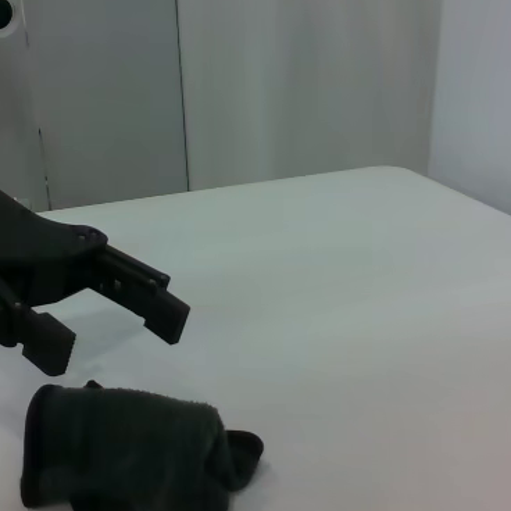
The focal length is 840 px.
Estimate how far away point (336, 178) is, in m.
0.802
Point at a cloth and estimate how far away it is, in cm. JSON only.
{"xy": [109, 451], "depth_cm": 36.8}
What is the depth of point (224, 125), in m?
1.719
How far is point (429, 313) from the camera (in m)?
0.538
